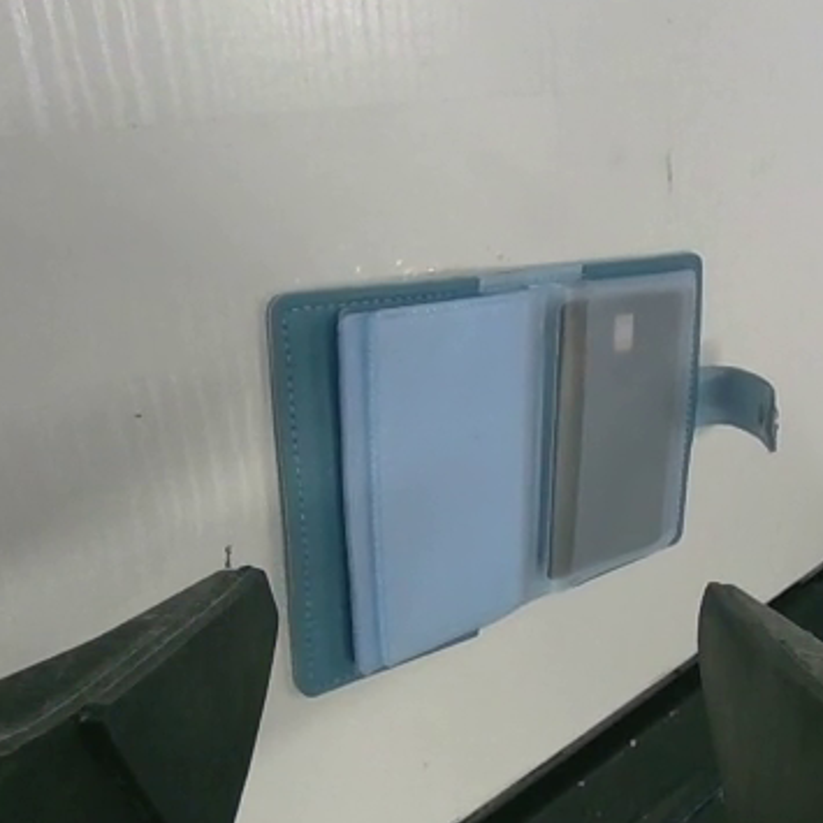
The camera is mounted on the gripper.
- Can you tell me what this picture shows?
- An open blue card holder with translucent sleeves and a strap lies on a pale surface, with two dark gripper fingers at the lower edges of the view.
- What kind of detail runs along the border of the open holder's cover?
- A line of light dashed stitching runs along the border of the cover.
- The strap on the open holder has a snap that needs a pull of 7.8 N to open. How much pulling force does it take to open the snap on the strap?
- It takes a pull of 7.8 N to open the snap.
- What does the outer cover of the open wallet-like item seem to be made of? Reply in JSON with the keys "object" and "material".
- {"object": "wallet cover", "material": "leather or faux leather"}
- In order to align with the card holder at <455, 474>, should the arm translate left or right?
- left
